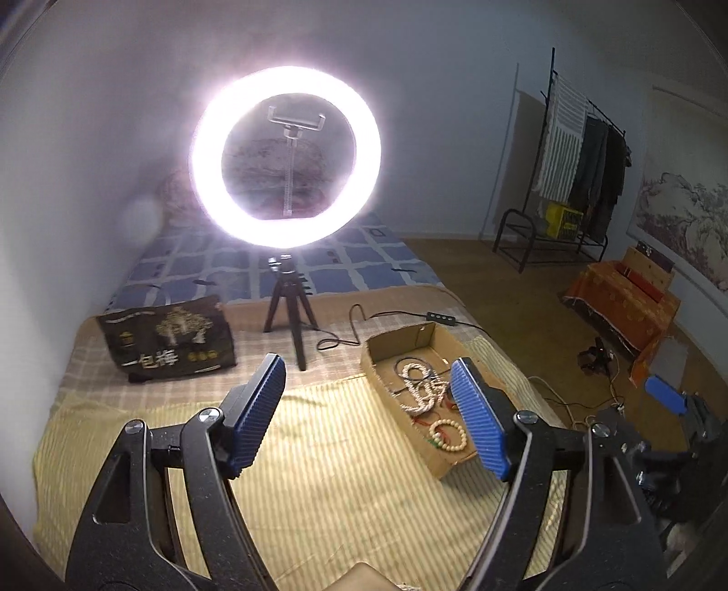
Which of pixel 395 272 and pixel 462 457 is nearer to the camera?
pixel 462 457

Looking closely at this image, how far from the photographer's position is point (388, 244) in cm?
104.3

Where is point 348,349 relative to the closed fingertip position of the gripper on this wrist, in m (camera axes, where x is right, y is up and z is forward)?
(-0.032, -0.086, 0.403)

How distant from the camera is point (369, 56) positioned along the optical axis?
4.033 feet

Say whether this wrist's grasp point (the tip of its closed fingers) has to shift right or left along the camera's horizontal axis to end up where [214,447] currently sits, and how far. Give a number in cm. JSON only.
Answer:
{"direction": "left", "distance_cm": 4.3}

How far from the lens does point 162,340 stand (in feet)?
1.20

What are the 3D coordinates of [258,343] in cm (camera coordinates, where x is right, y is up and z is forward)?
(-20.8, -10.9, 51.2)

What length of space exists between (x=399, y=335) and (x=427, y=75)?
5.574 ft

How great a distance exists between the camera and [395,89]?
1389mm

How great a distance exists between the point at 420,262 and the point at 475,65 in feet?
5.29

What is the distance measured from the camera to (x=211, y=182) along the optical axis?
0.973ft

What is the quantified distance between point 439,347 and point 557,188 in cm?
189.2

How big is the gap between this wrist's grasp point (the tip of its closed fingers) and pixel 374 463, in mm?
297

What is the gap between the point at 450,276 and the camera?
1590 mm

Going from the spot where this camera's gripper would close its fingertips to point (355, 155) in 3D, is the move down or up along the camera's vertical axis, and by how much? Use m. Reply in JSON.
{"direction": "up", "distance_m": 0.216}

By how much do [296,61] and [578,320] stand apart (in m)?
2.21

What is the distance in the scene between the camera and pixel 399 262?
918 millimetres

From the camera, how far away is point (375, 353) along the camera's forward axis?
497 mm

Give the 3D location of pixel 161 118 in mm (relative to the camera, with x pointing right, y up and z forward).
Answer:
(-863, 714, 787)

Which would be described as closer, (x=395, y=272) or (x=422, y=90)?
(x=395, y=272)

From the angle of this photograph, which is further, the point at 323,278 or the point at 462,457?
the point at 323,278

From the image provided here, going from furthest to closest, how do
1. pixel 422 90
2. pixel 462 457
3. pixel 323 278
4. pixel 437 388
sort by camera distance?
pixel 422 90 > pixel 323 278 > pixel 437 388 > pixel 462 457

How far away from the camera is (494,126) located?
1674mm

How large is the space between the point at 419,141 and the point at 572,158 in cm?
122.0

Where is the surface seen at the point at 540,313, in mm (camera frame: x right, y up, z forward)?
(982, -144, 1344)

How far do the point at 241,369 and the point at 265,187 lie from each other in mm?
818

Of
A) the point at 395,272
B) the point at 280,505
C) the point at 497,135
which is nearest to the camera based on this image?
the point at 280,505
